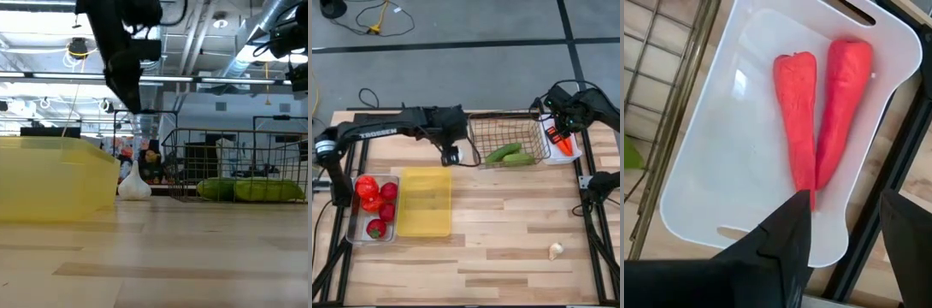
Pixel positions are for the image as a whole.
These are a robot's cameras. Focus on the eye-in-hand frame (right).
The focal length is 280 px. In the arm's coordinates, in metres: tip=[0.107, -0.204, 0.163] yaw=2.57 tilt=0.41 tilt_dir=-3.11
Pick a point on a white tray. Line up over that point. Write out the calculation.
White tray: at (727, 171)
Going straight down, the gripper lands at: (771, 153)
Offset right in the picture ≈ -0.040 m
Offset up in the picture ≈ -0.016 m
Picture right, in the arm's axes = (cos(yaw), sin(yaw)) = (cos(2.57), sin(2.57)) = (-0.841, 0.541)
Picture up, in the arm's axes = (-sin(yaw), cos(yaw)) = (-0.541, -0.841)
Move = offset right * picture right + offset up * picture up = -0.040 * (-0.841, 0.541) + (-0.016) * (-0.541, -0.841) = (0.042, -0.008) m
New position = tip + move = (0.107, -0.204) + (0.042, -0.008) = (0.149, -0.212) m
Length of the move = sqrt(0.042^2 + (-0.008)^2) = 0.043 m
Already lined up (within 0.02 m)? 0.043 >= 0.02, so no
